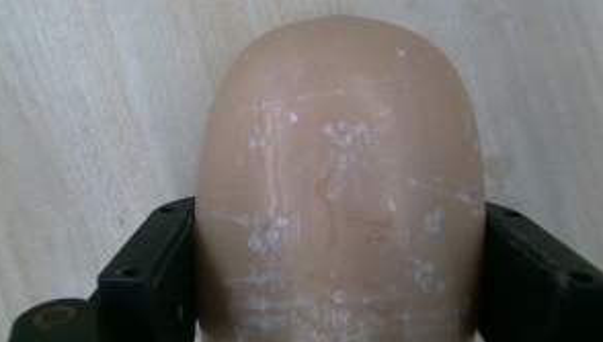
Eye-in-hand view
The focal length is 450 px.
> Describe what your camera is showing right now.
A smooth tan object with a rounded top fills the middle of the view, its surface marked with white scuffs and specks. Black gripper parts are at its left and right sides. Behind it is a pale surface with a wood grain.
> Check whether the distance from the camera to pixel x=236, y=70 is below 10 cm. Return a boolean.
True
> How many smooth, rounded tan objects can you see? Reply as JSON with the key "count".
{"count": 1}
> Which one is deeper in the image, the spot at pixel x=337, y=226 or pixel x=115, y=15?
Pixel x=115, y=15.
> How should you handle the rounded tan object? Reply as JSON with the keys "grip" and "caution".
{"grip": "hold it by its left and right sides with steady, moderate pressure", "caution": "its smooth, curved surface could slip, so move slowly and avoid squeezing too hard"}
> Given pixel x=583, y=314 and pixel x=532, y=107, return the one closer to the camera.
Pixel x=583, y=314.
